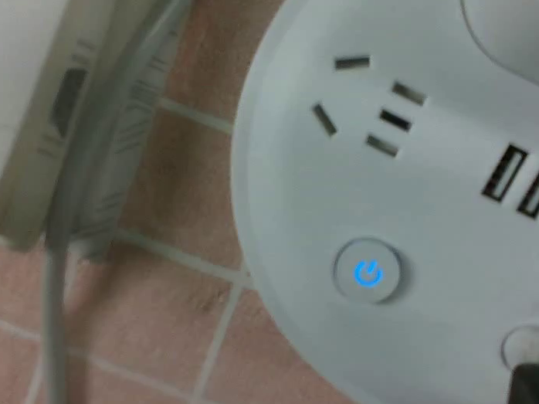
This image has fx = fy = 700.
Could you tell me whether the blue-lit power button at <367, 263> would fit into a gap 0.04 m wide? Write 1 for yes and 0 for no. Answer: 1
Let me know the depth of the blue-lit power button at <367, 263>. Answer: 0.160 m
